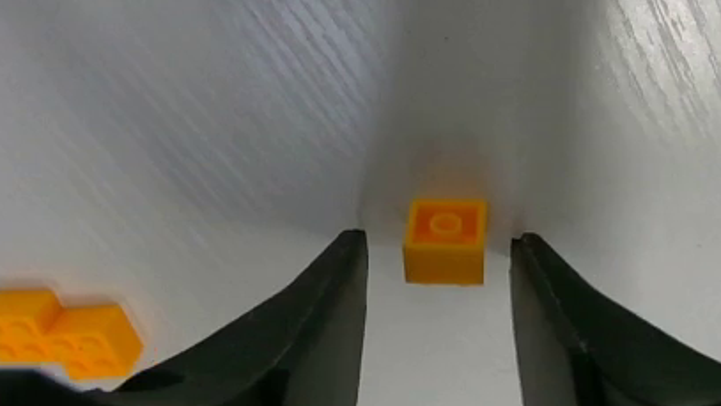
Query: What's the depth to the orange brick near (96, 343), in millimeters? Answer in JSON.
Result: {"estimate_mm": 168}
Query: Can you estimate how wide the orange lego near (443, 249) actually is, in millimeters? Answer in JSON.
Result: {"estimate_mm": 16}
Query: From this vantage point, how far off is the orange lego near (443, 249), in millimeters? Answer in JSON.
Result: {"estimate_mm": 136}
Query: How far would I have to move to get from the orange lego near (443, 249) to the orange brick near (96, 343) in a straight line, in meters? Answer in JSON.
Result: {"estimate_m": 0.095}
